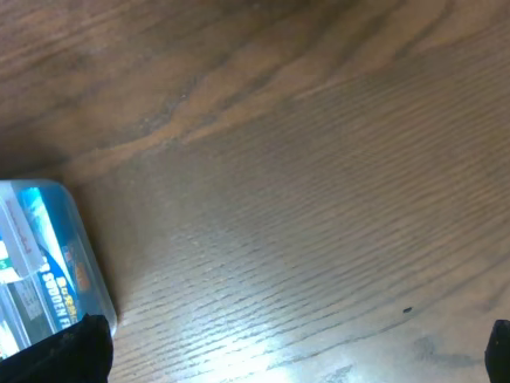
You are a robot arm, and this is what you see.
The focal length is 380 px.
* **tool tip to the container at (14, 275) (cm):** 18
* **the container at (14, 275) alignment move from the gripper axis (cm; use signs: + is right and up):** [-15, -4]
